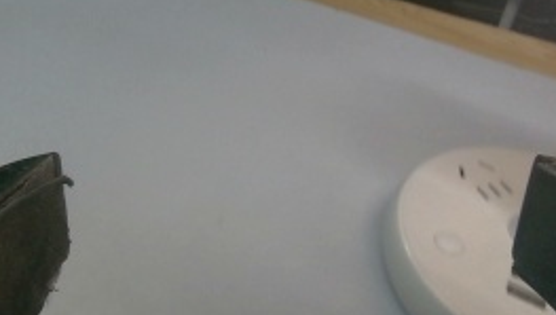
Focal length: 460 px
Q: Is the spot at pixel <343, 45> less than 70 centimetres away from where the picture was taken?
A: Yes
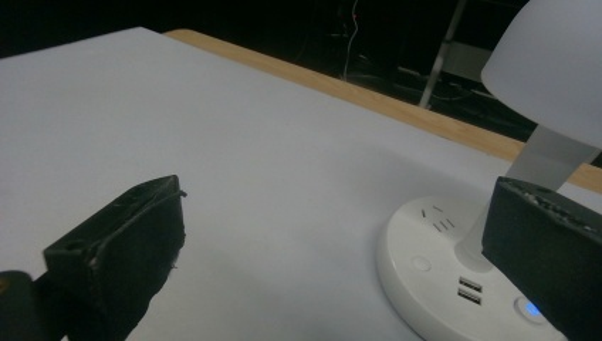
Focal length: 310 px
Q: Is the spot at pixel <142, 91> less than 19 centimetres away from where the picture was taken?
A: No
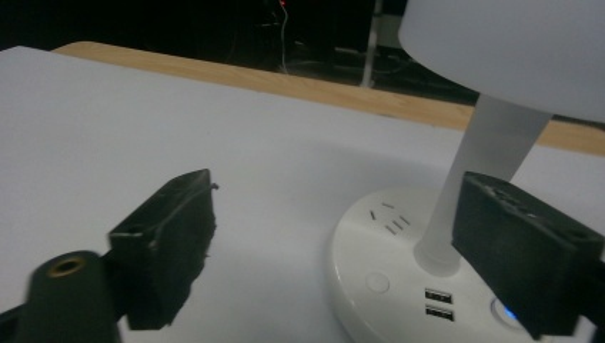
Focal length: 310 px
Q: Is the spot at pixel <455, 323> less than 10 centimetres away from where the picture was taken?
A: No
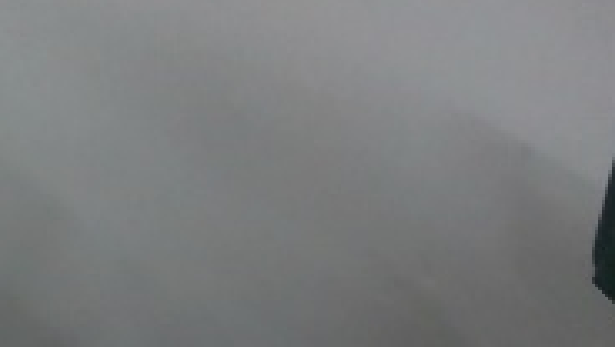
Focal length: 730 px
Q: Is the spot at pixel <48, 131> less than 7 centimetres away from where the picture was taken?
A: No
